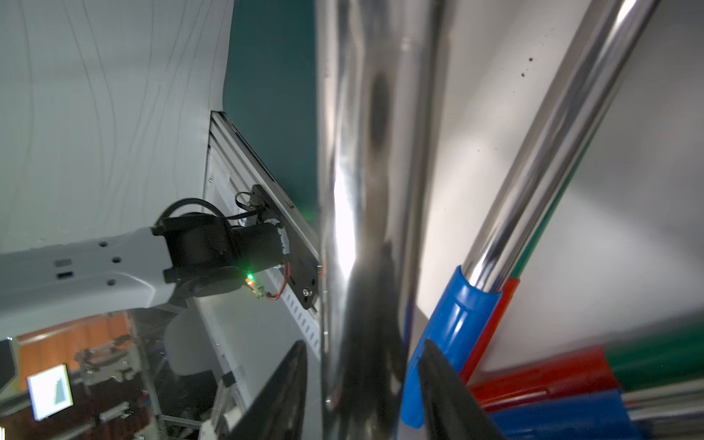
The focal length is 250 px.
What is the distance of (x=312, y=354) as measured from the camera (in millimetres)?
355

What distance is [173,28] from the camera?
35.4cm

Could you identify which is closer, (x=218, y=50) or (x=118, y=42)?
(x=118, y=42)

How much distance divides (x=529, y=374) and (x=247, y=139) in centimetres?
44.1

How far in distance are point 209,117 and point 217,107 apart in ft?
0.077

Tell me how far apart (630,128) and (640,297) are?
85 mm

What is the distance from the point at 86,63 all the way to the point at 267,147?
246 millimetres

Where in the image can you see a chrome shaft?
[362, 191]

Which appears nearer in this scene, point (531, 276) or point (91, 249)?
point (531, 276)

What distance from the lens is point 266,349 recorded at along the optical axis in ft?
1.502

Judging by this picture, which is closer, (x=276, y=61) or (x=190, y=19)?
(x=276, y=61)

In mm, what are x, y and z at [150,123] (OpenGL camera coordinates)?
(-343, 146, -410)

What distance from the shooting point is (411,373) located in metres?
0.176

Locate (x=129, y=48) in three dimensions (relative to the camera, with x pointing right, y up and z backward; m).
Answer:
(-0.313, 0.217, -0.341)

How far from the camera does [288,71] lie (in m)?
0.317

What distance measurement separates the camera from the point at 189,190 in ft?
1.739

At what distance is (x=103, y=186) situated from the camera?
0.430 meters

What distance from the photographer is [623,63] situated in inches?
3.74
